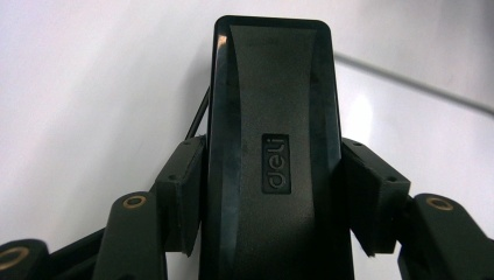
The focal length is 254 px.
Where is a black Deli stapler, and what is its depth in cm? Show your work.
Pixel: (274, 152)
Edge pixels: (208, 147), (340, 147)
Apparent span = 340 - 208 = 132 px
True span ~ 4.4 cm
Distance = focal length * true span / apparent span = 254 * 4.4 / 132 = 8.5 cm
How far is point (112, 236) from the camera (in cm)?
5.3
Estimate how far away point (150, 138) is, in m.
0.127
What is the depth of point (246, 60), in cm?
9.1
